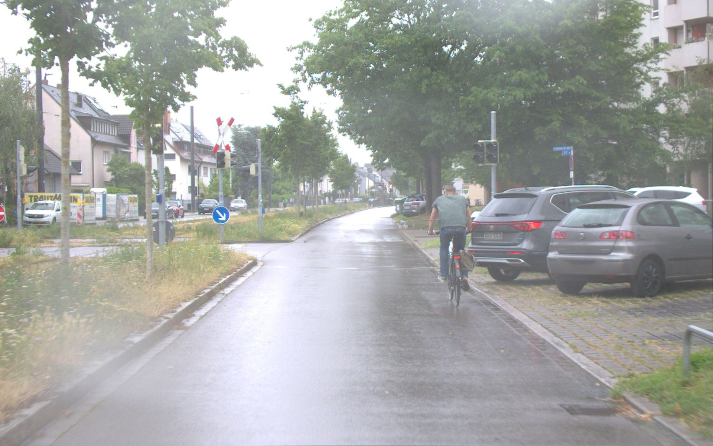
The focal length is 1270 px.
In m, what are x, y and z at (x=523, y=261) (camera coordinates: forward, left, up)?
(21.32, -2.84, -0.72)

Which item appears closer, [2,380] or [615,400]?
[2,380]

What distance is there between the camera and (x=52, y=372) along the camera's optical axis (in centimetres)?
963

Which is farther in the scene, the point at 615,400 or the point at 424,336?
the point at 424,336

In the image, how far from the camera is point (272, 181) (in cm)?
4734

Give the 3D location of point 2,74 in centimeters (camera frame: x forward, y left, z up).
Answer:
(6840, 1894, 770)

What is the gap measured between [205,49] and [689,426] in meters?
12.7

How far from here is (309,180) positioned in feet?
229

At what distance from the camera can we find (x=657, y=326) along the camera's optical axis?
1466 centimetres

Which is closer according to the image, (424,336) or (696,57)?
(424,336)

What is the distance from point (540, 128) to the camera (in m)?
61.1

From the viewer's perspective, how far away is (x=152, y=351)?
12351mm

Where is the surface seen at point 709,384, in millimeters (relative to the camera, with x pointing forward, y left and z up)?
(9706, -2709, -1258)

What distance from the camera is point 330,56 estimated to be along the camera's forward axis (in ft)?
192

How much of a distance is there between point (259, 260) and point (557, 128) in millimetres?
31676

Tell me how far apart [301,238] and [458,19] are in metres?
18.1

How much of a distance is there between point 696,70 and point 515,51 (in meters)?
17.4

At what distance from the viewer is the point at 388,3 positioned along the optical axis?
59405mm

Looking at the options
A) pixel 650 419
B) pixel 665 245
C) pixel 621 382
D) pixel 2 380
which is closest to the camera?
pixel 2 380

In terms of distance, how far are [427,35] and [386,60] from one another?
2678 mm

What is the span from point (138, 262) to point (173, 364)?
31.3ft

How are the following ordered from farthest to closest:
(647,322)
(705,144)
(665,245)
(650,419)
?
(705,144)
(665,245)
(647,322)
(650,419)

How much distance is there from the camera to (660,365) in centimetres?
1163
